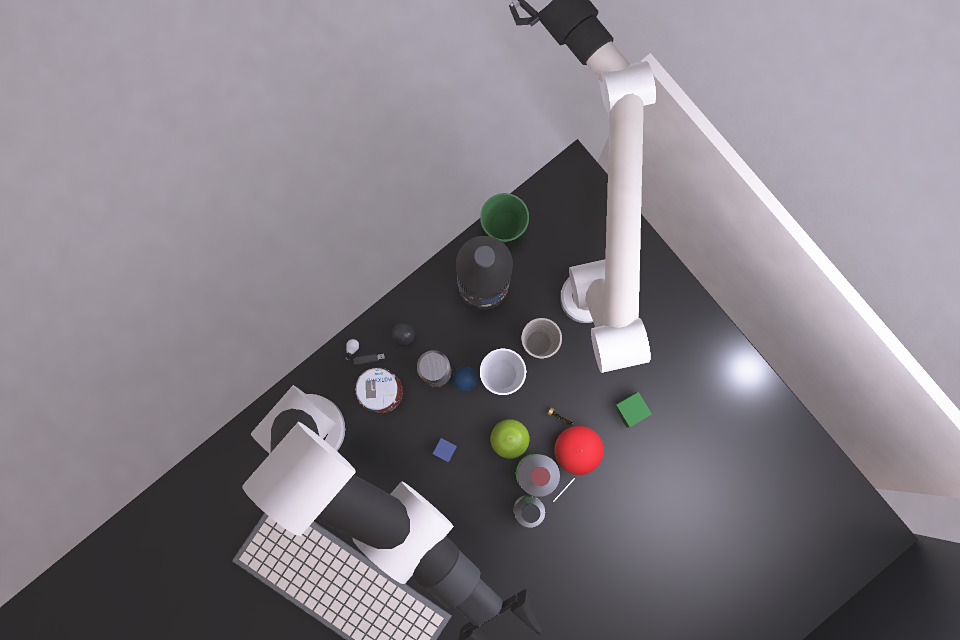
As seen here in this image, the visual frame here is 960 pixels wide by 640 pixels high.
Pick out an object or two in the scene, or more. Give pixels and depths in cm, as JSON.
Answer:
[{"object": "bottle", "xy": [483, 272], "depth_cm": 174.2}]

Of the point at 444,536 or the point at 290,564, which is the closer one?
the point at 444,536

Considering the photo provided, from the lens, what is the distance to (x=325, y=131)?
2798 mm

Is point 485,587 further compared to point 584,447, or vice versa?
point 584,447

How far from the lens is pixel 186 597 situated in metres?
1.963

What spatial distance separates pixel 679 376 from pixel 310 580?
2.344ft

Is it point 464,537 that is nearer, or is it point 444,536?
point 444,536

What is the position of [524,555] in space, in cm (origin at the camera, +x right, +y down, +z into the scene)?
(7.5, 39.9, 197.2)

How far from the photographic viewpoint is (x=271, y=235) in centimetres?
277.1

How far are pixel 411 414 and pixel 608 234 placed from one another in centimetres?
49.4

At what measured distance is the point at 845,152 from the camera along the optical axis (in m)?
2.796

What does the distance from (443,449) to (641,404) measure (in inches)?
13.43

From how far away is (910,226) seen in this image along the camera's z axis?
2.778 metres

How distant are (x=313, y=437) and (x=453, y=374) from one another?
64.4 cm

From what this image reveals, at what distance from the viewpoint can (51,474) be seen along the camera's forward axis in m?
2.710

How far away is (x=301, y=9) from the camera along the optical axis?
2829 millimetres

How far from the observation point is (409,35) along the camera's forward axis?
2.823 metres

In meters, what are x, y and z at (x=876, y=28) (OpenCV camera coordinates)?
(0.962, -0.708, 2.829)
